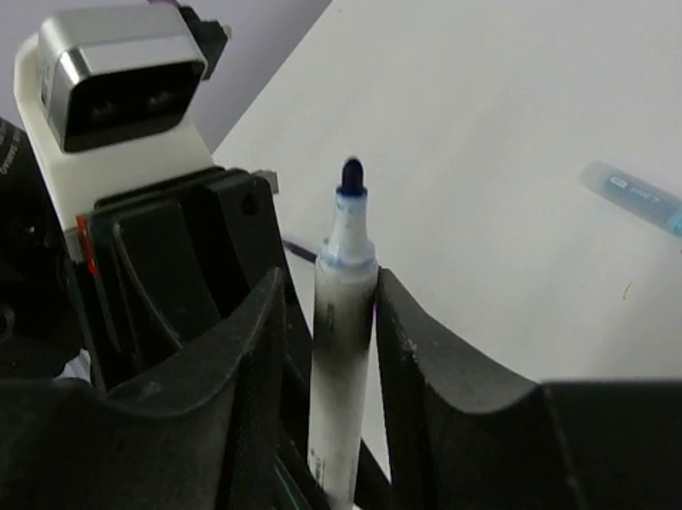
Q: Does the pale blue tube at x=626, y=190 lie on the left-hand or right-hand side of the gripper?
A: Right!
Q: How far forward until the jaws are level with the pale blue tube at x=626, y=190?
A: I'd say 0.193 m.
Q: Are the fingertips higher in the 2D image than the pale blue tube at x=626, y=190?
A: No.
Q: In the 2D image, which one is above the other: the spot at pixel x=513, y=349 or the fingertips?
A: In the 2D image, the fingertips are above the spot at pixel x=513, y=349.
